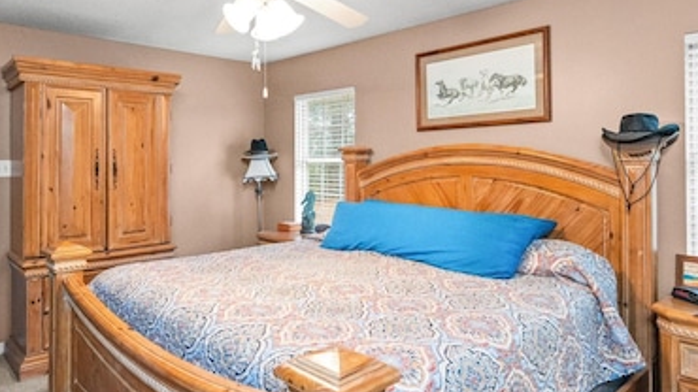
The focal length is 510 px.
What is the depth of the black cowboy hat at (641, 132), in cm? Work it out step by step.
Edges: (601, 130), (680, 129)
Physical size ≈ 39.8 cm
Size in pixels = √((680 − 601)² + (130 − 129)²) = 79 px
Distance from the camera = focal length × physical size / size in pixels = 510 × 39.8 / 79 = 256.9 cm
